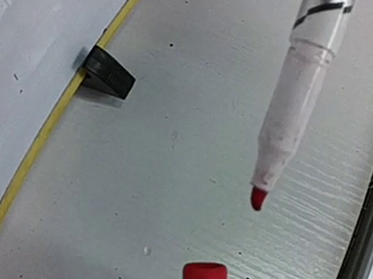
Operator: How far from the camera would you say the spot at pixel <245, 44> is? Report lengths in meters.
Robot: ~0.236 m
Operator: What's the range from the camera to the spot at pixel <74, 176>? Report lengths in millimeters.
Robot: ~195 mm
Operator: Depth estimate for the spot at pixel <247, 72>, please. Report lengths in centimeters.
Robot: ~22.8 cm
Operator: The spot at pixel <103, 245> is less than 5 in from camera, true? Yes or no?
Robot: no
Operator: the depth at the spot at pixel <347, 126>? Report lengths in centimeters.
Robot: ~22.0 cm
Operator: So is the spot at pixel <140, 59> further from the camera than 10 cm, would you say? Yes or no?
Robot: yes
